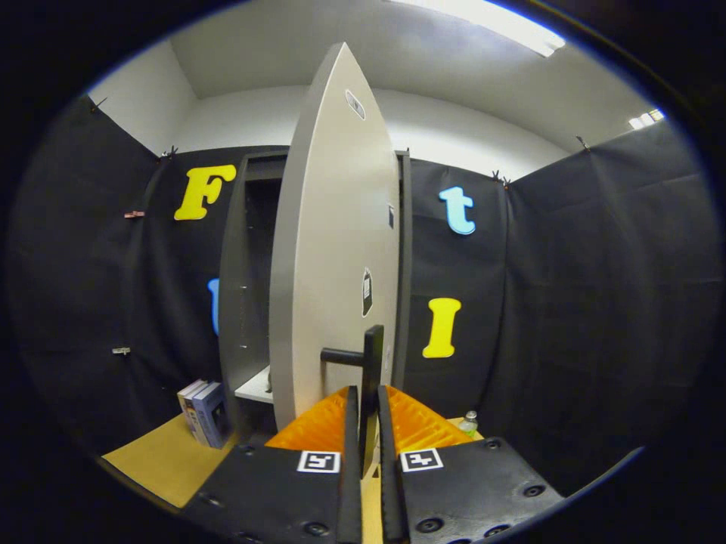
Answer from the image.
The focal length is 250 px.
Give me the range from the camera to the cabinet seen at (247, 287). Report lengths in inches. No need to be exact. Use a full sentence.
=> Looking through the camera, the cabinet seen at (247, 287) is about 21 in away.
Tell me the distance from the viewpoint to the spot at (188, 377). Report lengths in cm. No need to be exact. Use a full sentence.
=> The spot at (188, 377) lies at roughly 73 cm from the camera.
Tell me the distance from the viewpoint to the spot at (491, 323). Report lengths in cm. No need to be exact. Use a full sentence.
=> The spot at (491, 323) has a depth from the camera of 110 cm.
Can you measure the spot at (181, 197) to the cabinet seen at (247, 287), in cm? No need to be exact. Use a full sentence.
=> The direct distance between the spot at (181, 197) and the cabinet seen at (247, 287) works out to 69 cm.
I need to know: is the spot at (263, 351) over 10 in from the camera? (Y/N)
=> Y
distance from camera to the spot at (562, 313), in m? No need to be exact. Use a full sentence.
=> The distance from the camera to the spot at (562, 313) is 0.75 m.
